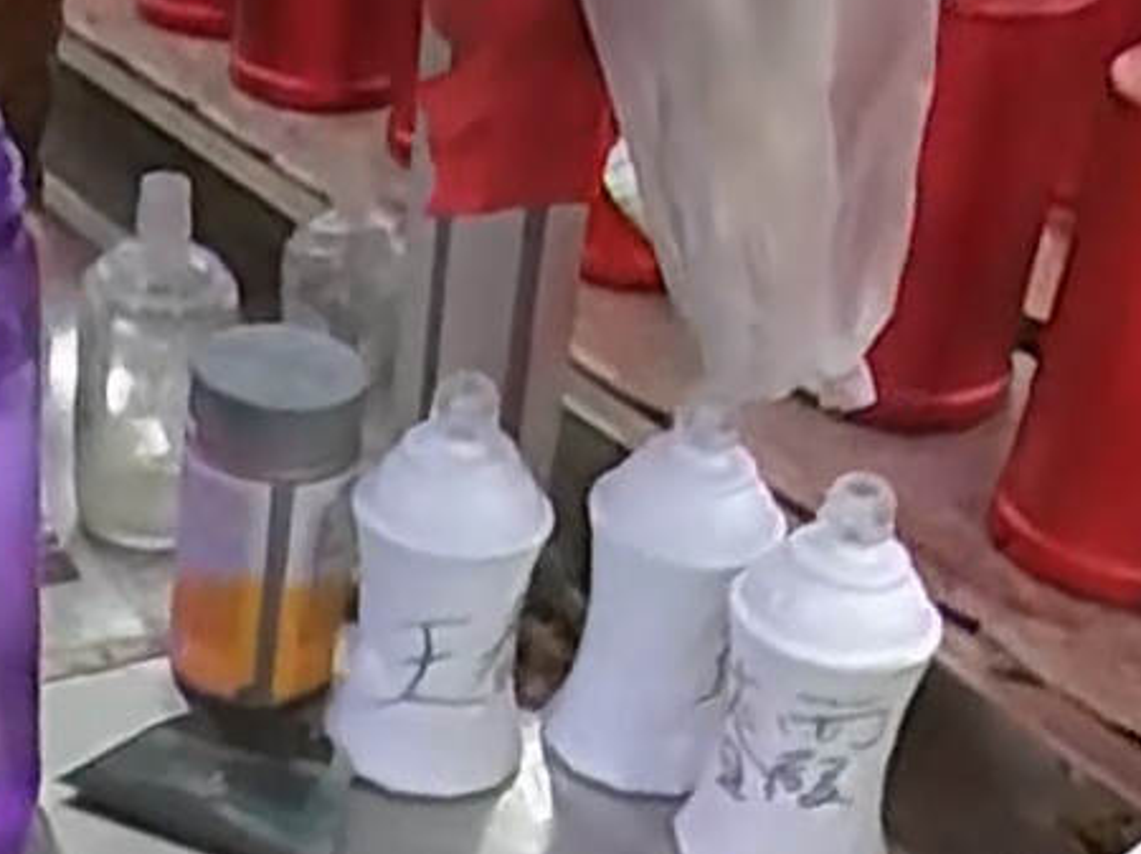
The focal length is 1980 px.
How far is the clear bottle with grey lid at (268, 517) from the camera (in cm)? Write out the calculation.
Opposite edges: (283, 322), (251, 712)
True span ≈ 11.8 cm
Span in pixels = √((283 - 251)² + (712 - 322)²) = 391 px
Distance from the camera = focal length · true span / span in pixels = 1980 · 11.8 / 391 = 59.8 cm
